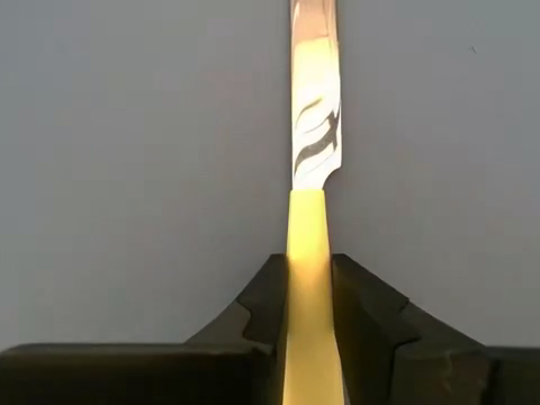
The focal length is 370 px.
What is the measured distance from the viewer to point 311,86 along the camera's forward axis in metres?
0.099

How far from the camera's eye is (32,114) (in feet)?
0.305

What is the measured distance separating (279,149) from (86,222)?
0.052 metres

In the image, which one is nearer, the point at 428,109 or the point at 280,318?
the point at 280,318

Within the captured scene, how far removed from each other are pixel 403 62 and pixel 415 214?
0.043 meters

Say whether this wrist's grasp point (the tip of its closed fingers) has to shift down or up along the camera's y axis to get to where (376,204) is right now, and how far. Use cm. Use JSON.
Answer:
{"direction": "up", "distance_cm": 2.0}

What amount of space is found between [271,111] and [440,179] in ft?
0.162

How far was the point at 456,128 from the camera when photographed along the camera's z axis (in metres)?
0.100

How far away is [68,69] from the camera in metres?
0.095

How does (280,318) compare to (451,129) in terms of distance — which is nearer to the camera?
(280,318)

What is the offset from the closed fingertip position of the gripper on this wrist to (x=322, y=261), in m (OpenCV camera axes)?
(0.003, -0.005, -0.013)

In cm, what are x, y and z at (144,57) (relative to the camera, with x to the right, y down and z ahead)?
(-3.3, -3.8, 9.7)

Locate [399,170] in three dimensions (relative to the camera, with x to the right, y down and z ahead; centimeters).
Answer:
(3.5, -0.9, 9.8)

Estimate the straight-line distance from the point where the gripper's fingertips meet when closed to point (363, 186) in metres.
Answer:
0.031

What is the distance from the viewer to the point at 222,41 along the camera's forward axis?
0.323 feet

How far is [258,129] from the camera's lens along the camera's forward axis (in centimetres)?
9.7

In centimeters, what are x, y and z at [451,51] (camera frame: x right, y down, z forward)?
(5.2, -4.3, 10.3)

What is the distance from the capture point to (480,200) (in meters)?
0.098

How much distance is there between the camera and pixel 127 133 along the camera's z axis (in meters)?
0.094

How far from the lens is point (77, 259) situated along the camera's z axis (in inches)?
3.54

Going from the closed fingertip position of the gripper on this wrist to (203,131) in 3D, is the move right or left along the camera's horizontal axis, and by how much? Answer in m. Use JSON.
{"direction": "left", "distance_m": 0.029}

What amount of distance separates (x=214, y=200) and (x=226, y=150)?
1.4 cm

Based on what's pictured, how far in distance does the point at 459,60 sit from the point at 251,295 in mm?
87

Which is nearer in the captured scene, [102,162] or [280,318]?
[280,318]

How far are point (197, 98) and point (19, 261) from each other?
60 millimetres
